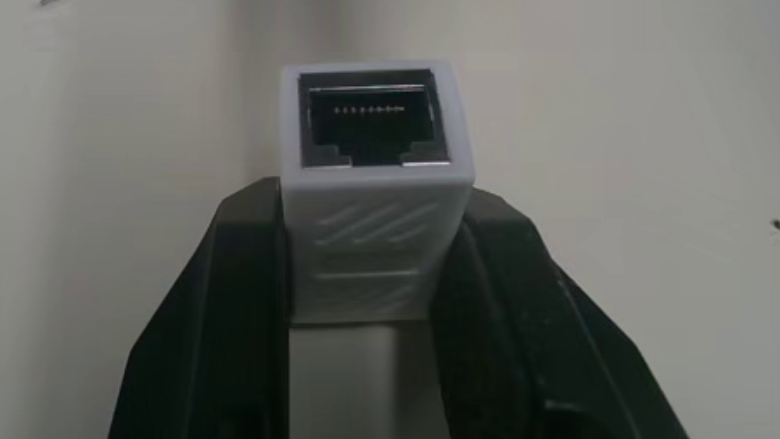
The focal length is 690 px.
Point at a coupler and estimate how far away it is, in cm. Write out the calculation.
Location: (374, 187)
Edge pixels: (283, 195), (471, 189)
Apparent size = √((471 − 283)² + (195 − 189)²) = 188 px
Physical size ≈ 2.0 cm
Distance from the camera = focal length × physical size / apparent size = 690 × 2.0 / 188 = 7.3 cm
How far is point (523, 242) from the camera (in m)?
0.075
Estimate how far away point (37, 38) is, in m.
0.123
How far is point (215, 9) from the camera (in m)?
0.128
